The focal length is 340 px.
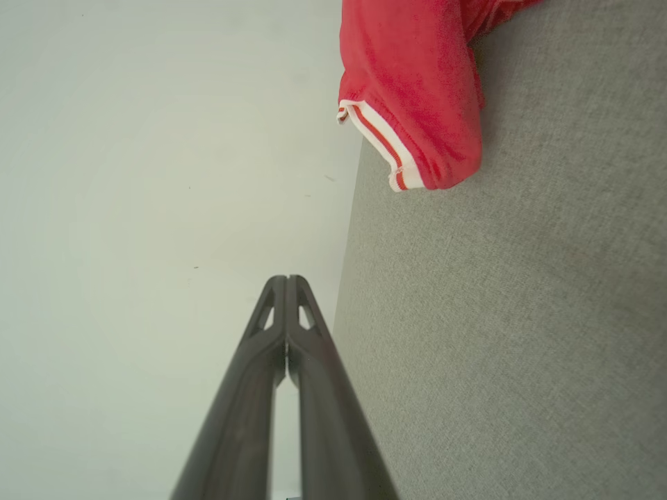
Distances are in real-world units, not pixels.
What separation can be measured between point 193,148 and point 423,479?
0.51 metres

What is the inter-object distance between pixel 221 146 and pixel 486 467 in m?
0.51

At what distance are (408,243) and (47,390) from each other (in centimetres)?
90.0

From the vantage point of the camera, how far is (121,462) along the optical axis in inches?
35.00

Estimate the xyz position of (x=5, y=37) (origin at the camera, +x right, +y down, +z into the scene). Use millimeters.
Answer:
(-440, -288, 393)

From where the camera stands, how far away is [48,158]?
475mm

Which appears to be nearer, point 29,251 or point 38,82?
point 38,82

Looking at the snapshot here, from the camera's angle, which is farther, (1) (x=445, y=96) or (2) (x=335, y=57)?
(2) (x=335, y=57)

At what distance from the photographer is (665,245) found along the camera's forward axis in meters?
0.11

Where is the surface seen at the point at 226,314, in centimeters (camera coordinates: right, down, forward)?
(-21.7, 13.0, 66.9)

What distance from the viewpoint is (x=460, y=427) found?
20.3 cm

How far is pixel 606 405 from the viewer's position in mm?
127

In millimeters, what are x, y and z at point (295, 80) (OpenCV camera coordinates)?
(-56, -249, 496)

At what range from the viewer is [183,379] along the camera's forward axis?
722 mm

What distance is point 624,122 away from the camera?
0.389 feet

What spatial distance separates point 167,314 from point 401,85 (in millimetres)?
628

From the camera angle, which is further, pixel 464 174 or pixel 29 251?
pixel 29 251

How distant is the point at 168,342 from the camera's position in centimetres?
66.9

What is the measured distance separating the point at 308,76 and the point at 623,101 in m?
0.45

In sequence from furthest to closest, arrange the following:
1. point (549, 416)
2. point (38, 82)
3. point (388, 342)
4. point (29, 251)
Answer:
point (29, 251)
point (38, 82)
point (388, 342)
point (549, 416)

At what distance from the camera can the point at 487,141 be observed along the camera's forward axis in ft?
0.58

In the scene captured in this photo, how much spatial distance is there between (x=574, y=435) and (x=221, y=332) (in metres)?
0.65

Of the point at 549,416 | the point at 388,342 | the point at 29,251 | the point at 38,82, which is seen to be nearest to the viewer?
the point at 549,416
